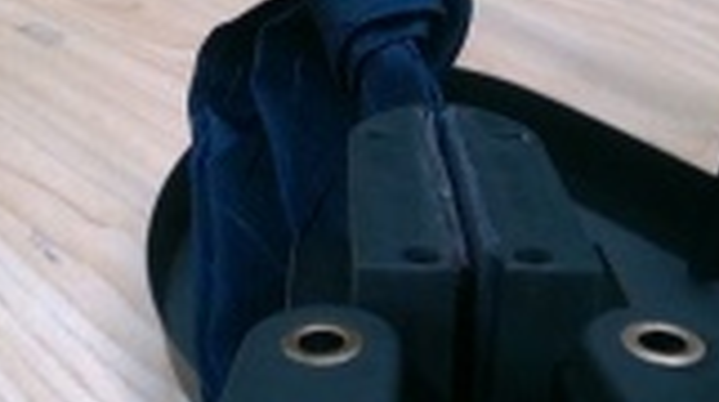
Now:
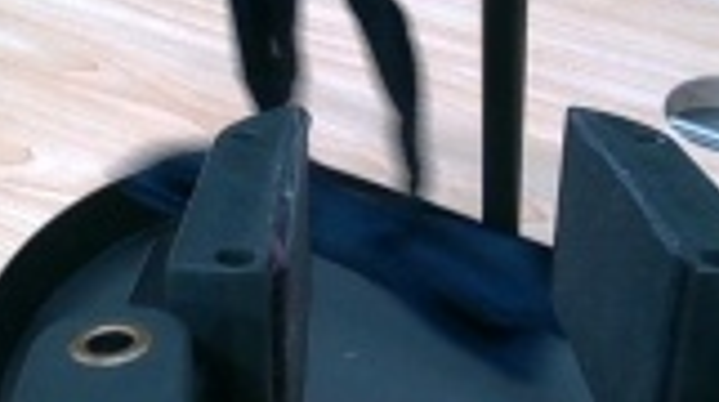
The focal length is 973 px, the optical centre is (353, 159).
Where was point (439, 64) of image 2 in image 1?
[642, 14]
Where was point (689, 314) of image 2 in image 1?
on the gripper
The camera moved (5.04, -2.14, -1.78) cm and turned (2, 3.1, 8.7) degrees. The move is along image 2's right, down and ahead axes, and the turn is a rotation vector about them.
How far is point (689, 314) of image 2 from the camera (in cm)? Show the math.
In image 1: it moves with the camera, so can't triangulate
Depth by eye ≈ 7.7 cm
